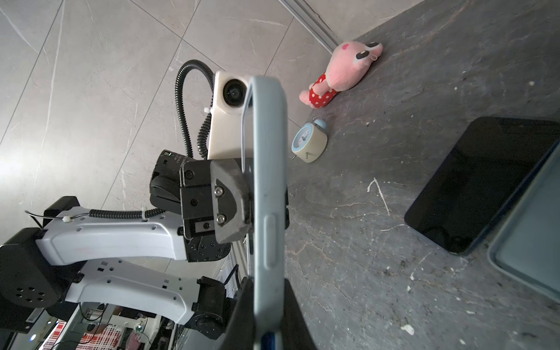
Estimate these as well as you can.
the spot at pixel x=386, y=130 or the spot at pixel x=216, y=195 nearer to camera spot at pixel x=216, y=195
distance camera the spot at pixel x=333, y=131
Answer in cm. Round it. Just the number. 49
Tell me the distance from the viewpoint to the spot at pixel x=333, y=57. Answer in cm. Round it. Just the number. 46
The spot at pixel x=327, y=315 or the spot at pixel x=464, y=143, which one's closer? spot at pixel x=464, y=143
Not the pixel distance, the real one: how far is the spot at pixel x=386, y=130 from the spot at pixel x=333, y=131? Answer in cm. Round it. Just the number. 15
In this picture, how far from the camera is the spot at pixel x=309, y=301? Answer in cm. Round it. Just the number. 34
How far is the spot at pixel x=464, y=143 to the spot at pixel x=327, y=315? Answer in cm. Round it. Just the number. 29
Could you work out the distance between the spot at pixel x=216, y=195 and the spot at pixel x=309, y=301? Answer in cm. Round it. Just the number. 29
